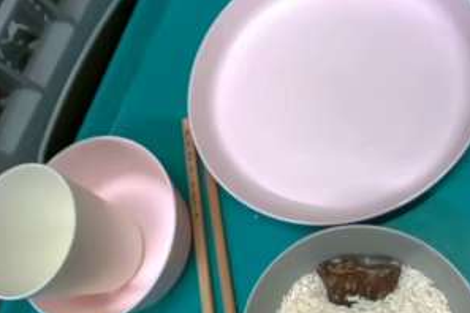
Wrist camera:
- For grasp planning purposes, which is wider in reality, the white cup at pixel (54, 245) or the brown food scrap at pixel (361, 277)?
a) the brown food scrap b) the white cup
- b)
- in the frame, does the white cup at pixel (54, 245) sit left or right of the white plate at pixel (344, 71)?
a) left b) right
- a)
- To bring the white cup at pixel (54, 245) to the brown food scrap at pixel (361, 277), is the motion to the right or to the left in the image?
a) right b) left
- a)
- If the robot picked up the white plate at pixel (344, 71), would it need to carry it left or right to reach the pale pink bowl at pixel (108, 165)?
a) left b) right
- a)
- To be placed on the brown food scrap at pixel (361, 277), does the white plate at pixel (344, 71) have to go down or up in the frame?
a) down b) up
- a)
